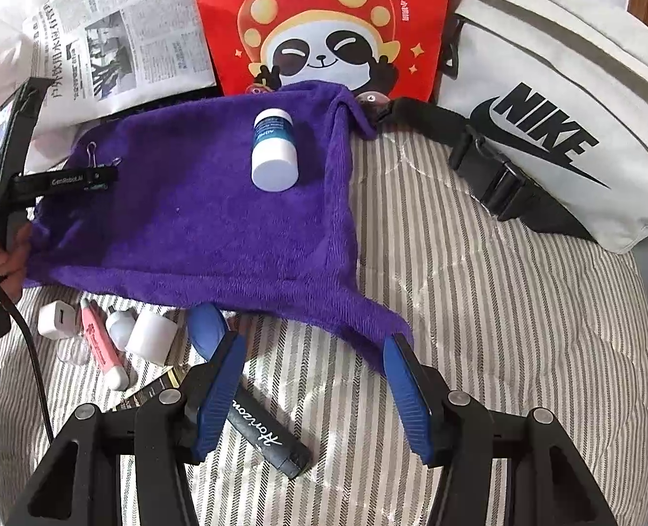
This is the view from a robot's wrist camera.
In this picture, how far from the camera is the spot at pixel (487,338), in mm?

175

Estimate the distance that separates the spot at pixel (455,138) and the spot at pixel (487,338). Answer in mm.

182

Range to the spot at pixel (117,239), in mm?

226

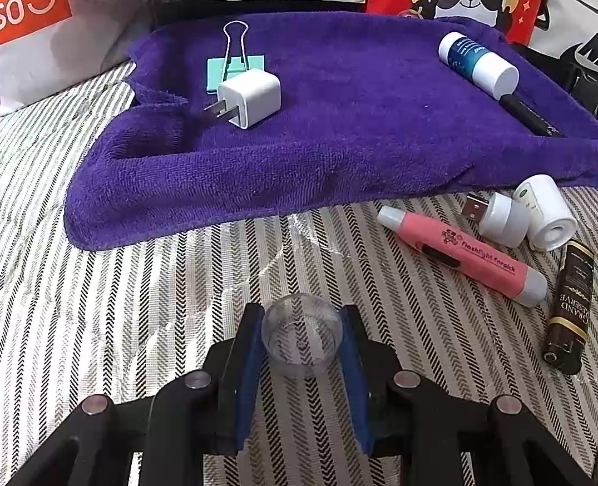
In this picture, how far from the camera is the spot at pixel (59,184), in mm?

174

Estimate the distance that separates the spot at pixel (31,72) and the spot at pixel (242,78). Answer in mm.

219

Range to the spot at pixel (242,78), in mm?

185

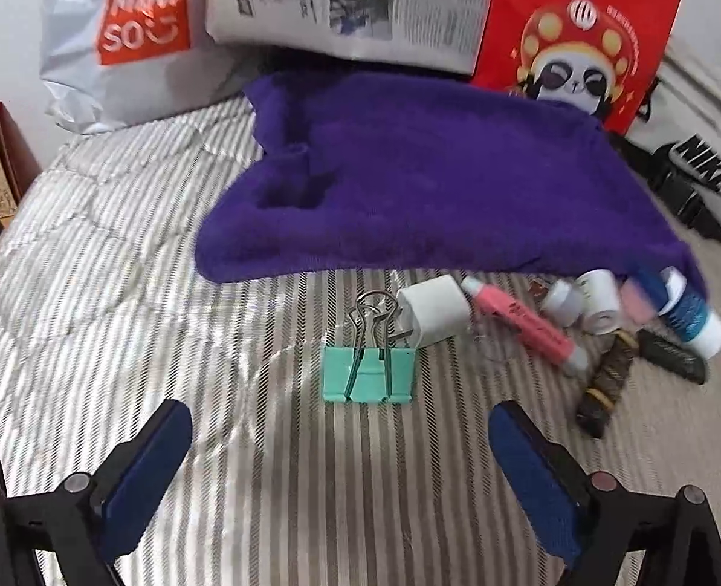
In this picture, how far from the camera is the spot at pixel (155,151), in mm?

271

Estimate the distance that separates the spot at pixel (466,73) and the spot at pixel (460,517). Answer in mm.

383

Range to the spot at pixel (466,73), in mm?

327

